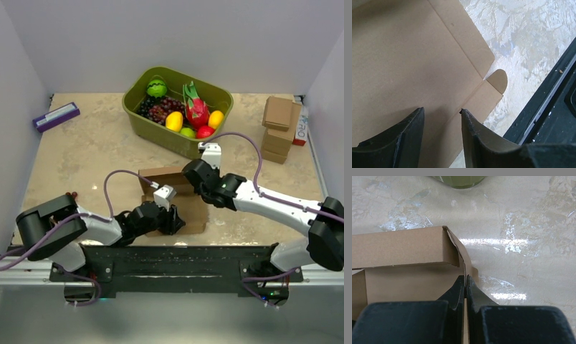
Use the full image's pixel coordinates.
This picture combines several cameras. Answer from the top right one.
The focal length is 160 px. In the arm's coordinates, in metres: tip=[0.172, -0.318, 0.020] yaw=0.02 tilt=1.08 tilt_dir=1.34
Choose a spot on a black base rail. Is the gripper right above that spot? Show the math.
Black base rail: at (556, 105)
Where the gripper would land: (436, 113)
Error right in the image ≈ 0.208 m
Error up in the image ≈ 0.014 m
Image right, in the arm's axes = (cos(yaw), sin(yaw)) = (cos(0.02), sin(0.02)) = (1.000, 0.020)
Image up, in the arm's axes = (-sin(yaw), cos(yaw)) = (-0.020, 1.000)
Move = error right × image right + error up × image up = 0.208 × (1.000, 0.020) + 0.014 × (-0.020, 1.000) = (0.208, 0.018) m
Target = tip + move = (0.172, -0.318) + (0.208, 0.018) = (0.380, -0.300) m
Distance to move = √(0.208² + 0.018²) = 0.209 m
Lined up (within 0.02 m)? 0.209 ≥ 0.02, so no
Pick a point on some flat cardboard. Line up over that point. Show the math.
Flat cardboard: at (390, 55)
Where the gripper would land: (436, 113)
Error right in the image ≈ -0.047 m
Error up in the image ≈ 0.050 m
Image right, in the arm's axes = (cos(yaw), sin(yaw)) = (cos(0.02), sin(0.02)) = (1.000, 0.020)
Image up, in the arm's axes = (-sin(yaw), cos(yaw)) = (-0.020, 1.000)
Move = error right × image right + error up × image up = -0.047 × (1.000, 0.020) + 0.050 × (-0.020, 1.000) = (-0.048, 0.049) m
Target = tip + move = (0.172, -0.318) + (-0.048, 0.049) = (0.124, -0.269) m
Distance to move = √((-0.048)² + 0.049²) = 0.069 m
Already lined up (within 0.02 m)? 0.069 ≥ 0.02, so no
